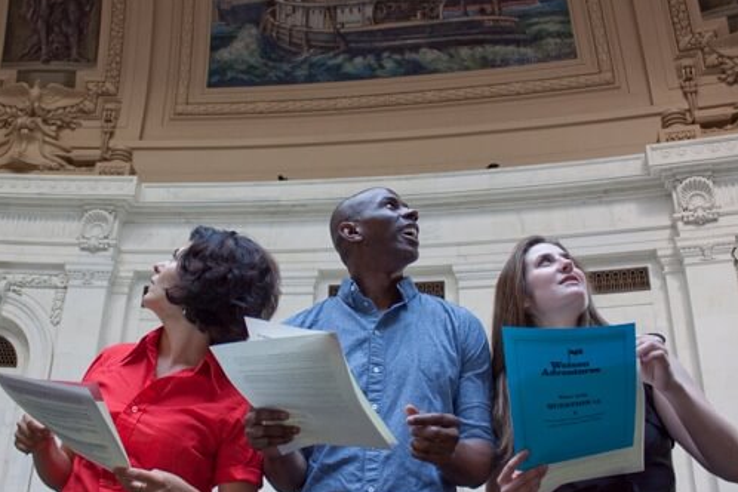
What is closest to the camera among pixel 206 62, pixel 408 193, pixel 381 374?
pixel 381 374

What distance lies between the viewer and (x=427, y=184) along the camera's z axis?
1085cm

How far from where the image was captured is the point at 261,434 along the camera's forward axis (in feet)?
8.48

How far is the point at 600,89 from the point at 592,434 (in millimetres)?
10252

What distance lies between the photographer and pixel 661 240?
10.0 meters

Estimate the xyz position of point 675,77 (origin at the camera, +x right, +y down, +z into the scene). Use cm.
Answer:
(433, -238, 1160)

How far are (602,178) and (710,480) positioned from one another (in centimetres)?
378

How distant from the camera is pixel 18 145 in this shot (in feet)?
40.7

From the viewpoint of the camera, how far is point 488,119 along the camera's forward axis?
12.1 meters

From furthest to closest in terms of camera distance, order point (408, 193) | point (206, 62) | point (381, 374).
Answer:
point (206, 62)
point (408, 193)
point (381, 374)

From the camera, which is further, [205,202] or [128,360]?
[205,202]

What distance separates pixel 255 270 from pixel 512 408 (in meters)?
1.16

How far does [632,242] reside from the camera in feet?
33.3

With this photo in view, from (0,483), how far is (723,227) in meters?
9.25

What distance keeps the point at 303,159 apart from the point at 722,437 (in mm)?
9903

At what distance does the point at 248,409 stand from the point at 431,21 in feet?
34.9

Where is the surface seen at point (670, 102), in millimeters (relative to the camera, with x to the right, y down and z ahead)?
(4196, -1992, 11422)

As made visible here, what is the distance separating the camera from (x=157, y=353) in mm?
3237

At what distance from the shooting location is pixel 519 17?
40.8 feet

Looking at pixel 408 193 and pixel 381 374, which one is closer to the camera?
pixel 381 374

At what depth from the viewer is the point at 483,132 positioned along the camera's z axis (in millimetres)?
11871

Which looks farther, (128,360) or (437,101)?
(437,101)

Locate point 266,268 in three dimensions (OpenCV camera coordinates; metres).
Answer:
(-0.40, 0.09, 3.18)
